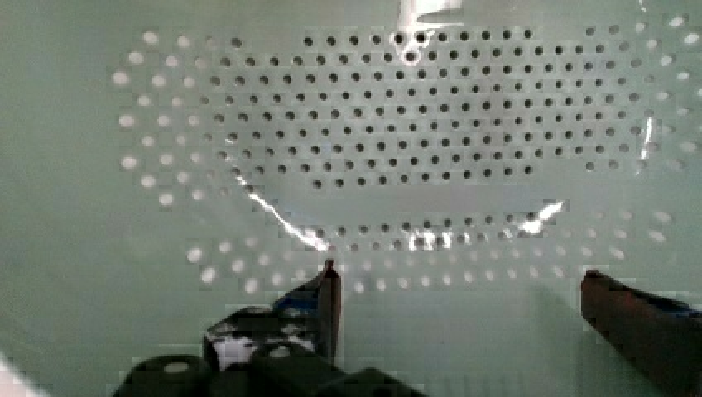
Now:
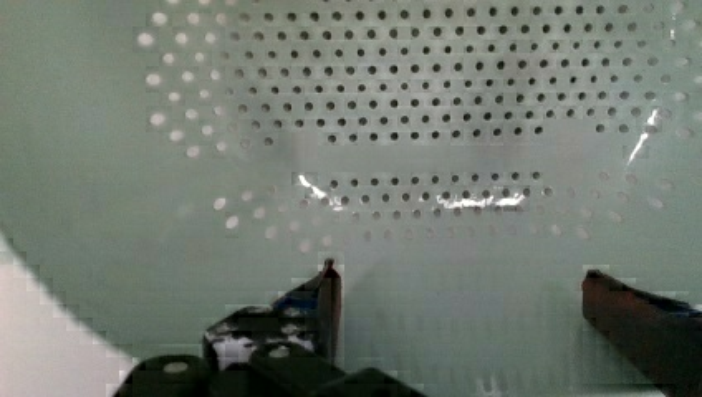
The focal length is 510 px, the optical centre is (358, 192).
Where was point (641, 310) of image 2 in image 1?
on the gripper
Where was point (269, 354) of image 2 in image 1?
on the gripper
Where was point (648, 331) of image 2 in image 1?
on the gripper
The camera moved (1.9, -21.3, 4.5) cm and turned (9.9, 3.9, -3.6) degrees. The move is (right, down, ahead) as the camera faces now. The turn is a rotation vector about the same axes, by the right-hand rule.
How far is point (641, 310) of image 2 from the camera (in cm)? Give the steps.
Same point in image 1: it moves with the camera, so can't triangulate
Estimated depth ≈ 13.7 cm
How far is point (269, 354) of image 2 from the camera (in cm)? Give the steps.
Same point in image 1: it moves with the camera, so can't triangulate
Estimated depth ≈ 10.2 cm
